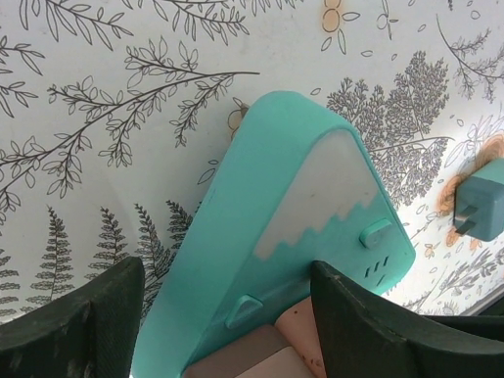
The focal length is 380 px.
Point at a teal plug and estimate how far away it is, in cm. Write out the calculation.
Pixel: (491, 198)
Endpoints: (484, 241), (498, 158)
Apparent size = sqrt((498 - 484)^2 + (241 - 158)^2) = 84 px
Physical size ≈ 5.8 cm
Distance = focal length * physical size / apparent size = 380 * 5.8 / 84 = 26.2 cm
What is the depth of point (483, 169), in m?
0.258
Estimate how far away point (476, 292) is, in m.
0.344
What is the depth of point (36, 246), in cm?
13.2
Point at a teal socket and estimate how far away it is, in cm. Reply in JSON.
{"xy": [303, 208], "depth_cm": 12.7}
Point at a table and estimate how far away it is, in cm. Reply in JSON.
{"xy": [59, 80], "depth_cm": 11.8}
